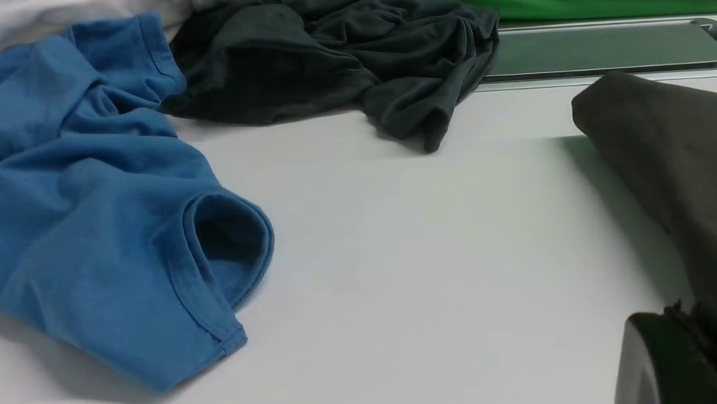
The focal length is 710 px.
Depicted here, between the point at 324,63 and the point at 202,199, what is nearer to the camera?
the point at 202,199

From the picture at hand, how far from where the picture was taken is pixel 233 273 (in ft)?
1.228

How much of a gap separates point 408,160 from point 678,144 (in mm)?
172

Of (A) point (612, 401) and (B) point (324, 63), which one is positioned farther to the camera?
(B) point (324, 63)

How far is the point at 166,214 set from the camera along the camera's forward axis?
37.2 centimetres

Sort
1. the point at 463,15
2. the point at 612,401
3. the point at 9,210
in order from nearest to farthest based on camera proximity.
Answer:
the point at 612,401, the point at 9,210, the point at 463,15

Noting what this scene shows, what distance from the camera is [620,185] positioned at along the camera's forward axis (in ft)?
1.407

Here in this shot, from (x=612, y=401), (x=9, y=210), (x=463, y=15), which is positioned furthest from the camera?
(x=463, y=15)

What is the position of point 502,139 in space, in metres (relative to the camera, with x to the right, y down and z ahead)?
(0.101, -0.044, 0.493)

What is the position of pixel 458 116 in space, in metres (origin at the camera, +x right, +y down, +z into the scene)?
(0.074, -0.064, 0.523)

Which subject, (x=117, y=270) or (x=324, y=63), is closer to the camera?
(x=117, y=270)

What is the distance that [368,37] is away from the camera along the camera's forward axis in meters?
0.529

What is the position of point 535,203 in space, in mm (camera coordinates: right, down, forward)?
(108, 1, 426)

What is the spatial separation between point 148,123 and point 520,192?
0.230 metres

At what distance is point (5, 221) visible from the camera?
0.401 metres

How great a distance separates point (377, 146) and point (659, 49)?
271 mm

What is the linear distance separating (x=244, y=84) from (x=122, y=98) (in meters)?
0.086

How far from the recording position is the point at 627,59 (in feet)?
1.868

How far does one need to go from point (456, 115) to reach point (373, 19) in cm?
9.6

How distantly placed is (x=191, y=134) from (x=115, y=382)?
0.747ft

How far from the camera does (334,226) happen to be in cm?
42.4

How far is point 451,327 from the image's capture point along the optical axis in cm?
34.9

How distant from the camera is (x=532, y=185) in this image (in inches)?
17.41
